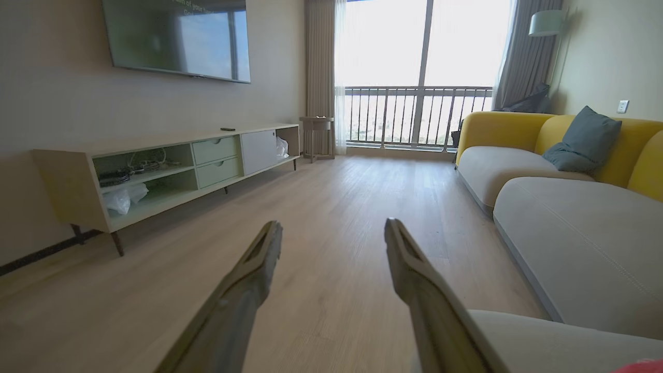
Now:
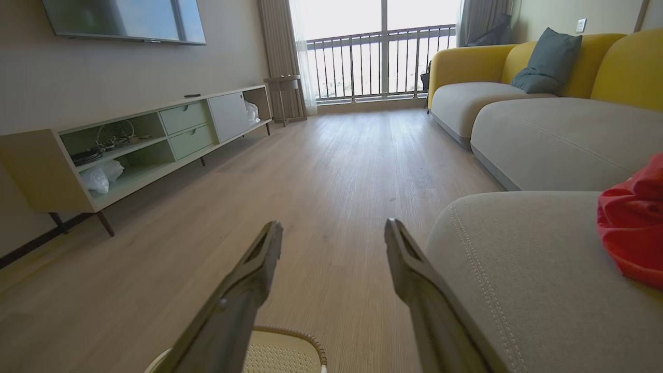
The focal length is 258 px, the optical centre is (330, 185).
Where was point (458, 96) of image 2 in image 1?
[485, 161]
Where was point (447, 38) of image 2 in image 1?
[483, 99]
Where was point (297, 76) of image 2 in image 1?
[331, 119]
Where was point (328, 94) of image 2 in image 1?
[359, 137]
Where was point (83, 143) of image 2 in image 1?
[114, 165]
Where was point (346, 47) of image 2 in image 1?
[382, 97]
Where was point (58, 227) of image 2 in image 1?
[76, 237]
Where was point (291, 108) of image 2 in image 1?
[321, 146]
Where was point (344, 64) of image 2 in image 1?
[378, 111]
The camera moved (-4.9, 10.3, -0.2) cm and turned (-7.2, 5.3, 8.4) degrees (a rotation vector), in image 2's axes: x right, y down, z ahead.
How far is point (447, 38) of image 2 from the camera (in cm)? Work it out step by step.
Same point in image 1: (483, 99)
Lens distortion: small
Corrected for the turn = (483, 99) rotated by (7.2, -5.3, -8.4) degrees = (443, 46)
Disparity in y = 46 - 38 = 8 px, too small to triangulate
Depth by eye ≈ 310.0 cm
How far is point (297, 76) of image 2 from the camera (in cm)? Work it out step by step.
Same point in image 1: (331, 119)
Lens distortion: small
Corrected for the turn = (331, 119) rotated by (7.2, -5.3, -8.4) degrees = (294, 85)
Disparity in y = 85 - 76 = 9 px, too small to triangulate
Depth by eye ≈ 304.3 cm
